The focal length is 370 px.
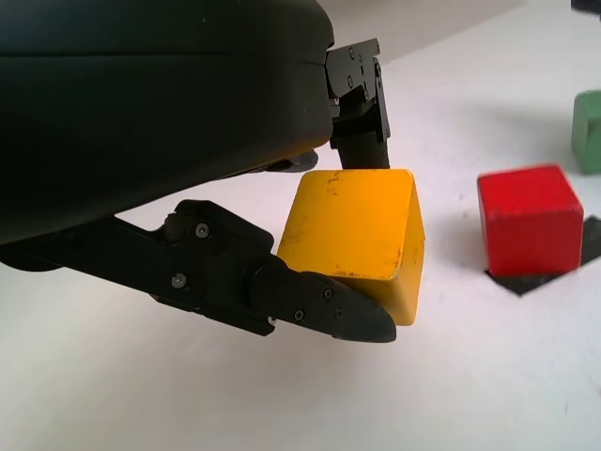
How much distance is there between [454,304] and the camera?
22.7 cm

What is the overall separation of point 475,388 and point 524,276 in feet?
0.268

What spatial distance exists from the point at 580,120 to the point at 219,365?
12.70 inches

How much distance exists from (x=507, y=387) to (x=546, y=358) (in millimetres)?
26

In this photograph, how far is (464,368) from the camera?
0.646 feet

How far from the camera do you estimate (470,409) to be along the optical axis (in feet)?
0.592

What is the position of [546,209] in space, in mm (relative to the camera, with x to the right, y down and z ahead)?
(133, -7, 197)

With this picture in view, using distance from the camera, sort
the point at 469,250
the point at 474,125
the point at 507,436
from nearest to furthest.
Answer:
the point at 507,436 → the point at 469,250 → the point at 474,125

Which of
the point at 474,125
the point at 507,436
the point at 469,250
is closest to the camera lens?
the point at 507,436

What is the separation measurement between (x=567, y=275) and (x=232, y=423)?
0.218 metres

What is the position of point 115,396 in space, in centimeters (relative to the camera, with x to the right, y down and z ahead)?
(-12.9, 12.2, 25.5)

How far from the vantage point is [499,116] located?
0.367 m

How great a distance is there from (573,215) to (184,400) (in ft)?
0.830

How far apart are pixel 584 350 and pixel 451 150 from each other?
211 mm

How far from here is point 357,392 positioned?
206 millimetres

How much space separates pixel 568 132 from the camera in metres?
0.320

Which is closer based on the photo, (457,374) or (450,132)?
(457,374)

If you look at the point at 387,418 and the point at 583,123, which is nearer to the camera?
the point at 387,418

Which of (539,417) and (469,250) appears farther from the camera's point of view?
(469,250)

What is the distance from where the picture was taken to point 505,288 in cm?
22.5

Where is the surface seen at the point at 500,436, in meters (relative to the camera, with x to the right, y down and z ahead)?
(0.091, 0.097, 0.166)

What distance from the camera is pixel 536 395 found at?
0.175 m

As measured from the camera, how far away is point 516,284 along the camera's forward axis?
0.737ft
